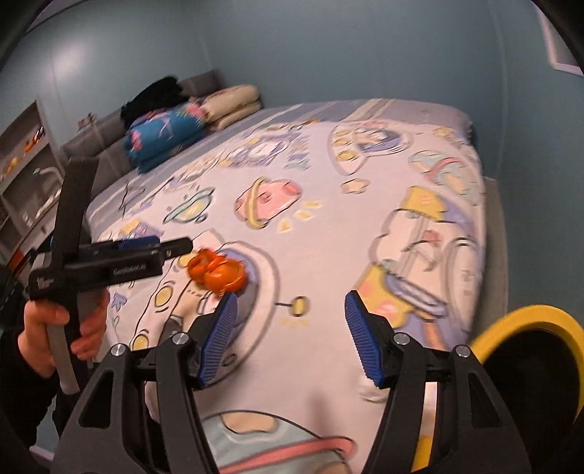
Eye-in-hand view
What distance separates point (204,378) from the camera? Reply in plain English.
The z-distance from the camera to point (204,378) is 0.063 metres.

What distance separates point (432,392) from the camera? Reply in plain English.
The z-distance from the camera to point (432,392) is 0.135 metres.

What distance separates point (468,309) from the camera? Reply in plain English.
The z-distance from the camera to point (468,309) is 0.207 metres.

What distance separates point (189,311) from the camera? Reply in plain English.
The z-distance from the camera to point (189,311) is 0.285 metres.

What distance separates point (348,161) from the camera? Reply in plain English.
The z-distance from the camera to point (348,161) is 0.488 metres.

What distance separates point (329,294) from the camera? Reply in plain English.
The z-distance from the camera to point (329,294) is 0.249 metres.

